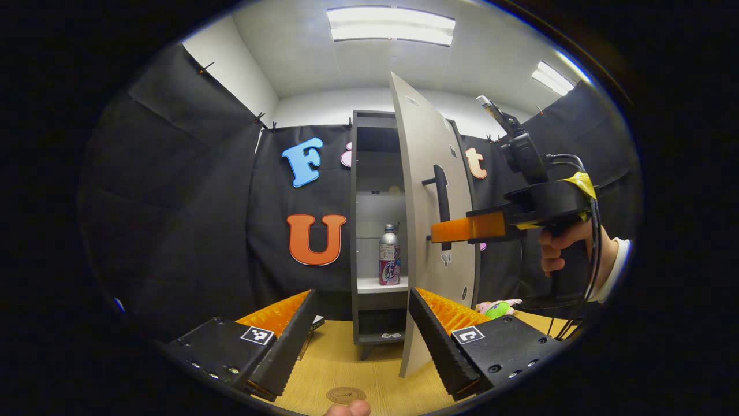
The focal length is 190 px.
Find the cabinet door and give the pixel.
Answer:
(424,230)

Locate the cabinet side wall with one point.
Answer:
(358, 231)

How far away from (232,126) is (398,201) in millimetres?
1019

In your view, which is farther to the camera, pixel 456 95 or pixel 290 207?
pixel 456 95

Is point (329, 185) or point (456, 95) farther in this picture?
point (456, 95)

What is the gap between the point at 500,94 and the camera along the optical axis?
58.70 inches

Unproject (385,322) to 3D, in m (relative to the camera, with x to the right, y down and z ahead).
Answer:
(0.061, 0.450, 0.534)

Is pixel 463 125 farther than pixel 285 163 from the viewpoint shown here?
Yes

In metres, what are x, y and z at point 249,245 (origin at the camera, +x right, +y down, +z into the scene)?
(-0.631, 0.221, 0.818)

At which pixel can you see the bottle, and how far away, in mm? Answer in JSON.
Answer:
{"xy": [389, 255], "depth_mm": 486}

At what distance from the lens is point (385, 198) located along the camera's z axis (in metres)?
0.763

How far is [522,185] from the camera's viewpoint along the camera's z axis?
929 millimetres

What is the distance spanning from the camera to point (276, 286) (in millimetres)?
790

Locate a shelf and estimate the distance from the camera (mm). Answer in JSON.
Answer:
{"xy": [372, 286], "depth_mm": 455}

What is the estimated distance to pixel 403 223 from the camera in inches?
28.99

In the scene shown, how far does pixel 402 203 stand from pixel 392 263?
0.350 m

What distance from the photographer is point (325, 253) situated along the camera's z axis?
2.757 feet

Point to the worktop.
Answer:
[346,358]

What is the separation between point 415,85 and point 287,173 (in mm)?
1910

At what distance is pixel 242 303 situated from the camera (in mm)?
660

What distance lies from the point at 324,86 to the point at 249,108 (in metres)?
0.998

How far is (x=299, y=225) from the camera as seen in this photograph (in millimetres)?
881

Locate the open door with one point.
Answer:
[429,191]
